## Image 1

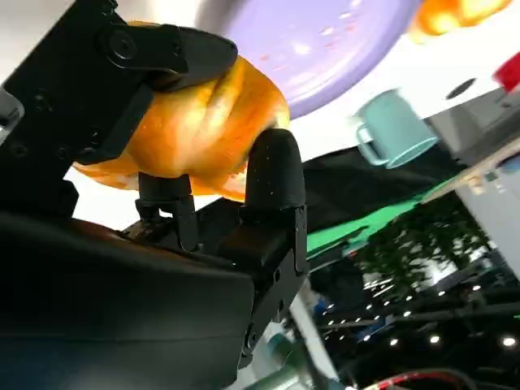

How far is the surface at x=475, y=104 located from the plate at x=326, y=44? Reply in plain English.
Roughly 1.34 metres in a straight line.

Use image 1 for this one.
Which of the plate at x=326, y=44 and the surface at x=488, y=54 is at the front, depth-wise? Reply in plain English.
The plate at x=326, y=44 is closer.

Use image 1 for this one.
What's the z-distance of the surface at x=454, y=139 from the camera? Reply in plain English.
It's about 1.35 metres away.

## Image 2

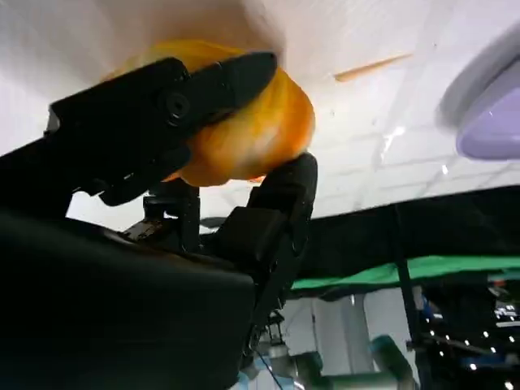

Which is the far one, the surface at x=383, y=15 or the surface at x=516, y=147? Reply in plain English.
It's the surface at x=516, y=147.

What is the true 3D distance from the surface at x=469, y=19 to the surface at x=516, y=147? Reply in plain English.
Close to 0.17 metres.

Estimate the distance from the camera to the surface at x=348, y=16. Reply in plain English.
0.16 metres or so.

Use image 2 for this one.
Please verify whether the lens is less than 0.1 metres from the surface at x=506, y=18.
No

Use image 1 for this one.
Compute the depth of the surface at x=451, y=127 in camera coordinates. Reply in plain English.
The depth is 1.35 metres.

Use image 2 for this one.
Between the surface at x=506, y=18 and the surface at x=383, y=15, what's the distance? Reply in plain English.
Looks like 0.06 metres.

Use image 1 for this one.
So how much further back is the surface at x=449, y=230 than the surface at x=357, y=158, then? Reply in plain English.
Close to 1.13 metres.

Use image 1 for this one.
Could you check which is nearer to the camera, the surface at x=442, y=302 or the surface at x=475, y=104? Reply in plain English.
Closer: the surface at x=475, y=104

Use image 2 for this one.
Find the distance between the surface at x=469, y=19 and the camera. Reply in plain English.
It's roughly 0.16 metres from the lens.

